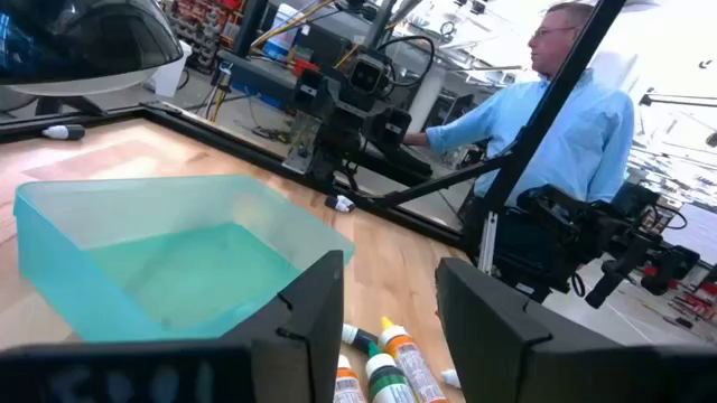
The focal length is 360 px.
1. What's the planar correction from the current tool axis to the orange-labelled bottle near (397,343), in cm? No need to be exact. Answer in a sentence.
Go 2 cm right and 18 cm down.
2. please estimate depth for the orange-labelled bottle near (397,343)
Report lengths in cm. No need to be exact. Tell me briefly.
Close to 34 cm.
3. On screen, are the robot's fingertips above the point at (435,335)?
Yes.
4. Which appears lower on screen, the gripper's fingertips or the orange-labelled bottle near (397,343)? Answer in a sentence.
The orange-labelled bottle near (397,343) is lower in the 2D image.
